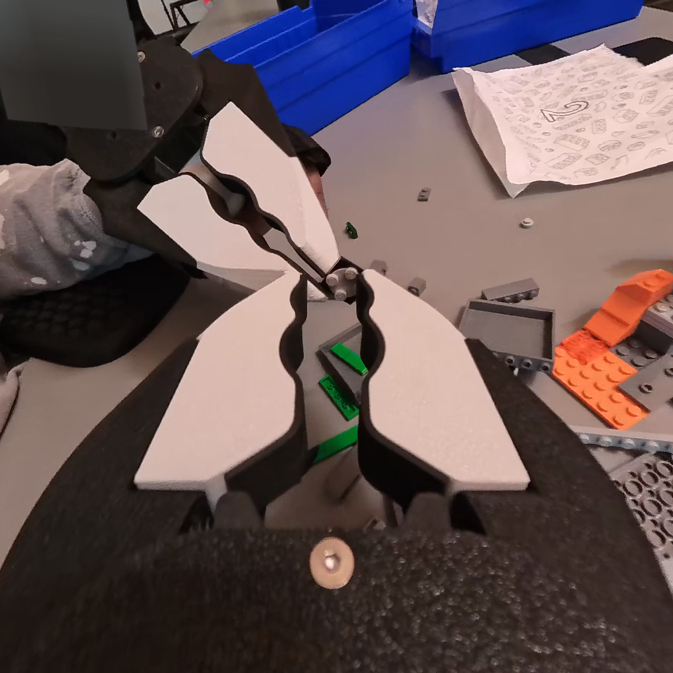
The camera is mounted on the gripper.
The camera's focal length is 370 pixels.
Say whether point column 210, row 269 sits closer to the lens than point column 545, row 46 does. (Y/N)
Y
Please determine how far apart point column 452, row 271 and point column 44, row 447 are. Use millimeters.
298 millimetres
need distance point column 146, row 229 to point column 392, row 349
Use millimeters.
127 millimetres
